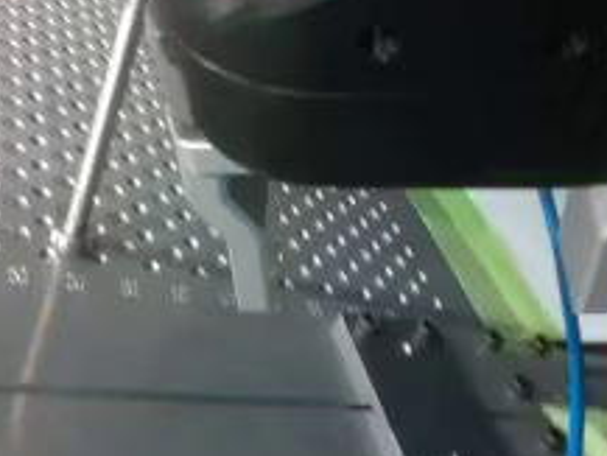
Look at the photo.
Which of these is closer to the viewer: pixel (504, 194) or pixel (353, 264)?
pixel (353, 264)
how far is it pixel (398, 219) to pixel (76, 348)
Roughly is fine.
about 8 inches
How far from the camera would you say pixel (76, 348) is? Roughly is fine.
about 12 inches
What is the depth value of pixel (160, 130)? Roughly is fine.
about 17 inches
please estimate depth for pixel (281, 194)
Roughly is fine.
about 17 inches
